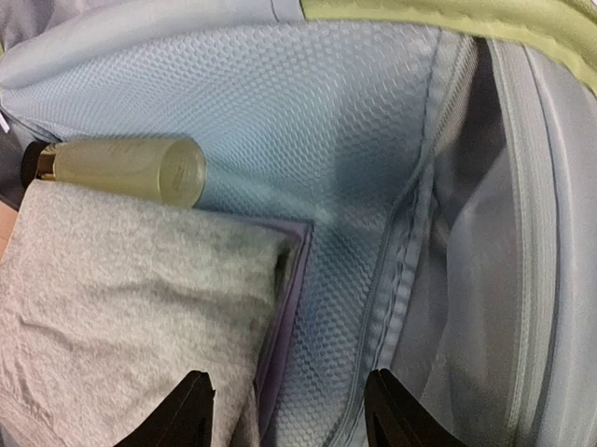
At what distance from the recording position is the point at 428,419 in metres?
0.06

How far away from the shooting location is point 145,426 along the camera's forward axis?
0.06 metres

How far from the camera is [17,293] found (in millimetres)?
173

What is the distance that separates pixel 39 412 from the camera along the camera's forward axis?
5.46 inches

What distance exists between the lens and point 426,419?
0.06 meters
